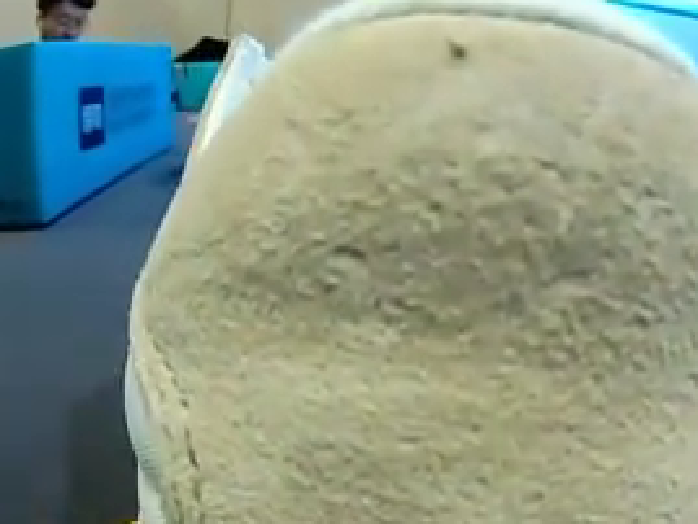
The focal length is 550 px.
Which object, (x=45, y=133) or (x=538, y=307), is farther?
(x=45, y=133)

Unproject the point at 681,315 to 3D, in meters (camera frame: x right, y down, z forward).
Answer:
(0.031, 0.005, 0.045)

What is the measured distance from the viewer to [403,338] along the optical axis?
47 mm

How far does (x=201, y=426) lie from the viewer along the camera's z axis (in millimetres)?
49

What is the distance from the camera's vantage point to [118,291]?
274 millimetres

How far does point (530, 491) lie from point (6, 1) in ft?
9.565

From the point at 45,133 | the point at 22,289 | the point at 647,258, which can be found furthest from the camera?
the point at 45,133

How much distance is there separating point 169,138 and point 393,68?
2.343ft

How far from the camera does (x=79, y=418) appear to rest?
173mm

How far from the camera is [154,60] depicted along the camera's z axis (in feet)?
1.970

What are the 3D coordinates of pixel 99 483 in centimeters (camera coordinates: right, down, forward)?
(-7.7, 6.5, 14.5)

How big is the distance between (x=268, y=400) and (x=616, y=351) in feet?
0.105

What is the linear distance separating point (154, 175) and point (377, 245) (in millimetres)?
544

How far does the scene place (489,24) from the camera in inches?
1.77

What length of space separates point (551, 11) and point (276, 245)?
33 millimetres

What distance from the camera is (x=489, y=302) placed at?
45 millimetres

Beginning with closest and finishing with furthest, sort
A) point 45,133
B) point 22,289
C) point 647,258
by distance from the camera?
point 647,258 → point 22,289 → point 45,133

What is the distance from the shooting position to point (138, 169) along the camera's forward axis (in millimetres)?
564

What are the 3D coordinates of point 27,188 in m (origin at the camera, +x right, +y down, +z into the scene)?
(-0.243, -0.060, 0.361)

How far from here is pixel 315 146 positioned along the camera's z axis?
47mm

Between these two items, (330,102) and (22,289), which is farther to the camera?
(22,289)

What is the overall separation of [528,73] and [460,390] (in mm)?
28
